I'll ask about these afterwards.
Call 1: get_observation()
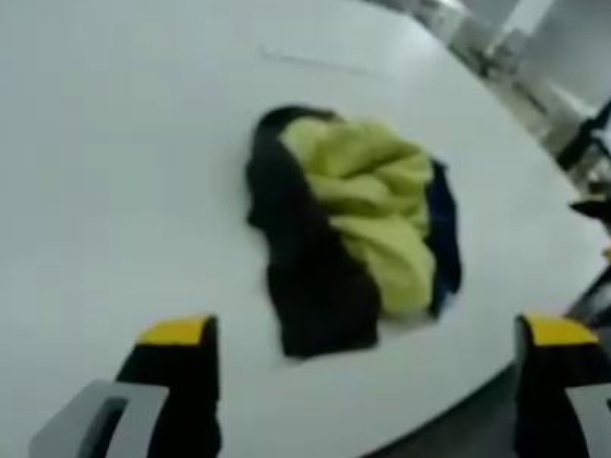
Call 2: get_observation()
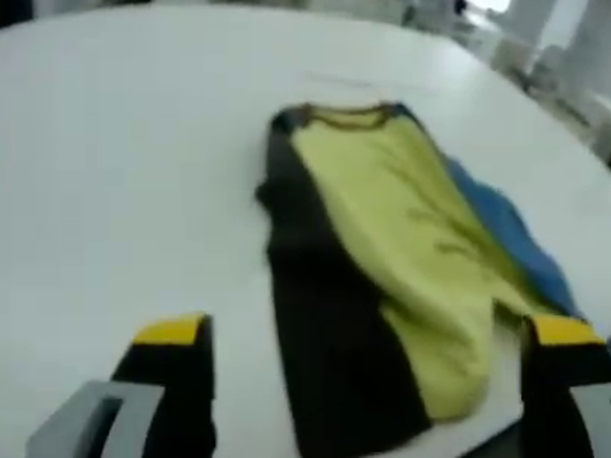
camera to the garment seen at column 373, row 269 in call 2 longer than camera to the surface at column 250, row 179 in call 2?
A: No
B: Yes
A: No
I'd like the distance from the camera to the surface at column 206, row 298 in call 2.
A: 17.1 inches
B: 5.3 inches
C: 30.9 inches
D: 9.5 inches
D: 9.5 inches
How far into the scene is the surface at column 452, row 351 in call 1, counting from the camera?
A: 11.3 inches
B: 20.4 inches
A: 11.3 inches
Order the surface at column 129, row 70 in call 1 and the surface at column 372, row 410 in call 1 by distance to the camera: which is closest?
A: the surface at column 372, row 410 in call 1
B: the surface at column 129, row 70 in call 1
A: the surface at column 372, row 410 in call 1
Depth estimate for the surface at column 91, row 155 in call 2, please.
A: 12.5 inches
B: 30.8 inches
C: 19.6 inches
A: 12.5 inches
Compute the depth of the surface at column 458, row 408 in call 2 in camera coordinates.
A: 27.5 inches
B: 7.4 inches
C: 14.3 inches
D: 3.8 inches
B: 7.4 inches
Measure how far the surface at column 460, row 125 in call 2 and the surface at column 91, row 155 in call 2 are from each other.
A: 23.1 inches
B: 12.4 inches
A: 23.1 inches
